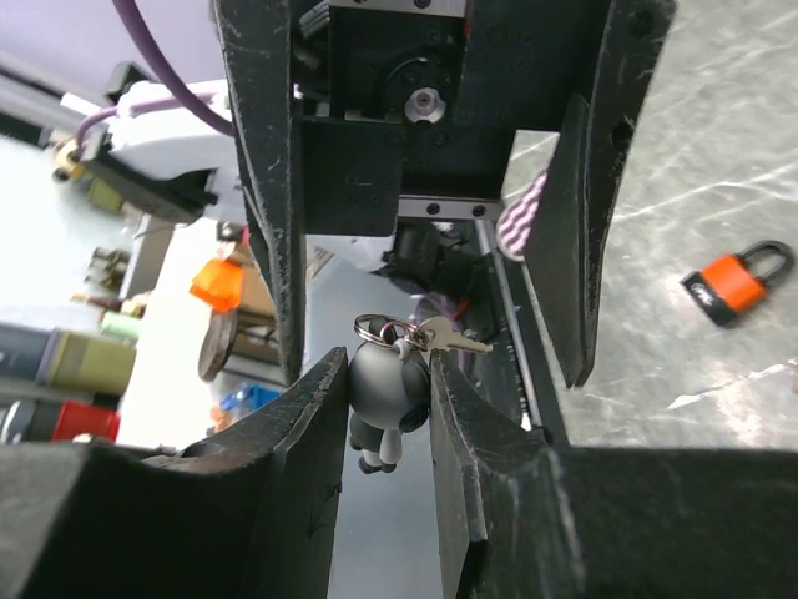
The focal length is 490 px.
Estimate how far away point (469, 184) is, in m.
0.21
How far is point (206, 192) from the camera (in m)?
0.45
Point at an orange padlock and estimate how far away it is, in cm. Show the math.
Location: (725, 290)
Opposite edges: (728, 255), (761, 301)
Size in pixels = sqrt((761 - 728)**2 + (301 - 255)**2) = 57 px
Real size ~ 4.2 cm
Distance = focal length * real size / size in pixels = 490 * 4.2 / 57 = 36.1 cm
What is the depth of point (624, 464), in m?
0.03
